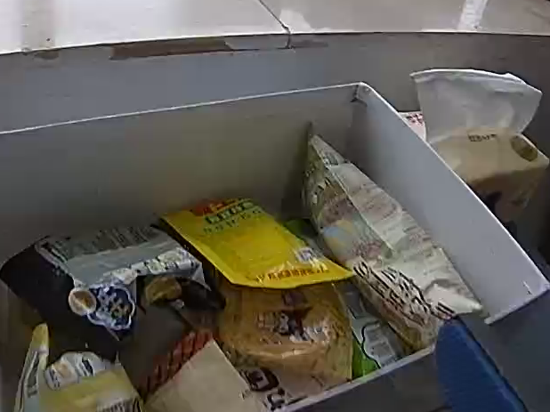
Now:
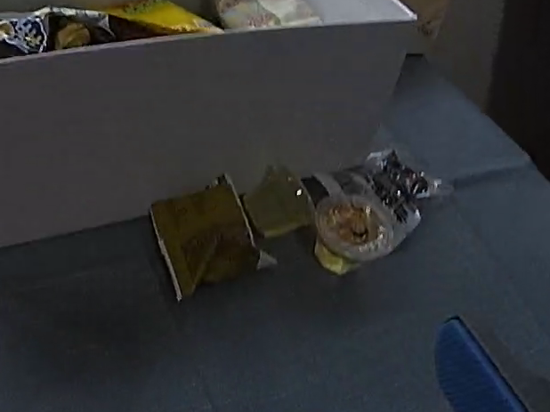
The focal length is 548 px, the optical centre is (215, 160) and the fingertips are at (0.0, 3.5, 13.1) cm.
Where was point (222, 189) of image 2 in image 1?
out of view
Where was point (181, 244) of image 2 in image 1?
out of view
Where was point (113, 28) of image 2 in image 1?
[209, 281]
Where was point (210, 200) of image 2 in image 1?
out of view
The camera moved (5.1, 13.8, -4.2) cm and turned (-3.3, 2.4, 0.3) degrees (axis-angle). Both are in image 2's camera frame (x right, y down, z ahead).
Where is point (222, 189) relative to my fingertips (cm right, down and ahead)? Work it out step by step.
Same point in image 1: out of view, so can't triangulate
Depth ≈ 30.3 cm
Right of the camera = (x − centre x) × depth / focal length = (222 − 215) × 30.3 / 548 = 0.4 cm
Down from the camera = (y − centre y) × depth / focal length = (189 − 160) × 30.3 / 548 = 1.6 cm
Offset = (right, down, depth) − fingertips = (0.4, 1.6, 30.3) − (0.0, 3.5, 13.1) = (0.4, -1.9, 17.2) cm
If I closed now, would that point be between the fingertips? no
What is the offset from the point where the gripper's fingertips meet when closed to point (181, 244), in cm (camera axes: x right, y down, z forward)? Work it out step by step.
Same point in image 1: out of view, so can't triangulate
Depth ≈ 28.4 cm
Right of the camera = (x − centre x) × depth / focal length = (181 − 215) × 28.4 / 548 = -1.8 cm
Down from the camera = (y − centre y) × depth / focal length = (244 − 160) × 28.4 / 548 = 4.4 cm
Offset = (right, down, depth) − fingertips = (-1.8, 4.4, 28.4) − (0.0, 3.5, 13.1) = (-1.8, 0.9, 15.3) cm
If I closed now, would that point be between the fingertips? no
